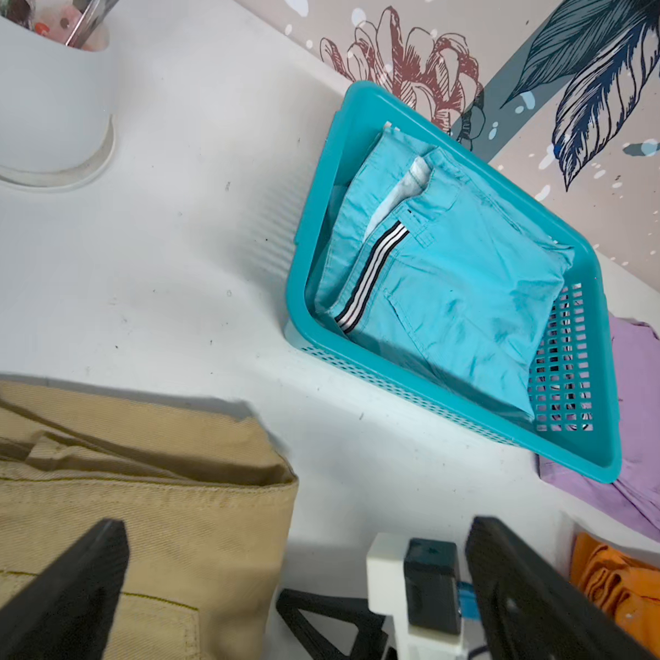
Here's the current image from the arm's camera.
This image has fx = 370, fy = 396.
How far must I push the gripper forward so the fingertips line up with the turquoise basket at (572, 434) in centimetres?
~21.7 centimetres
Determine if the turquoise basket at (572, 434) is positioned left of the end effector. Write 1 for yes and 0 for no.
0
